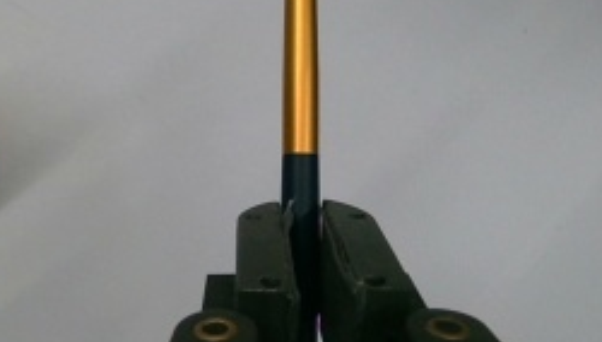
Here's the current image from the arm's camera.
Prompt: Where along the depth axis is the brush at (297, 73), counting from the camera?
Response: 0.091 m

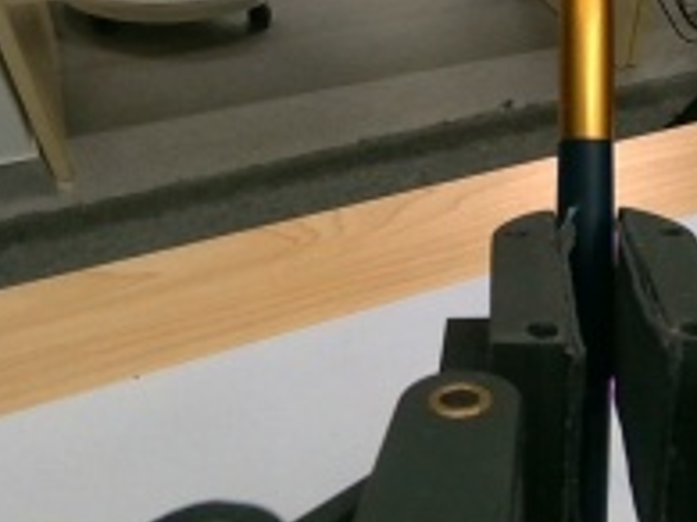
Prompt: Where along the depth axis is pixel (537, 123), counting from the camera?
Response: 1.528 m

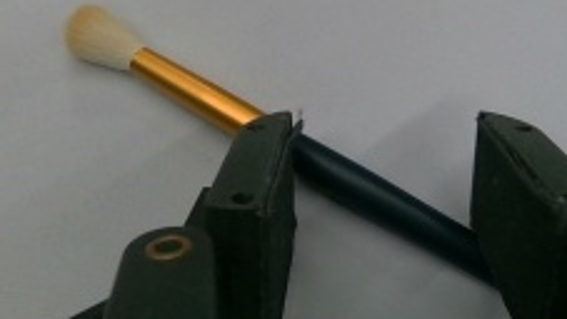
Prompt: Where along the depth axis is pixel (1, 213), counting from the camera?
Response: 0.113 m

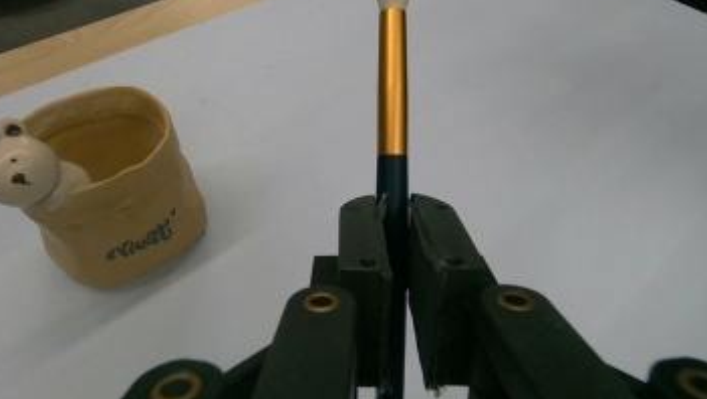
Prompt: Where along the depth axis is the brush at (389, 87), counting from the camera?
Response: 0.090 m

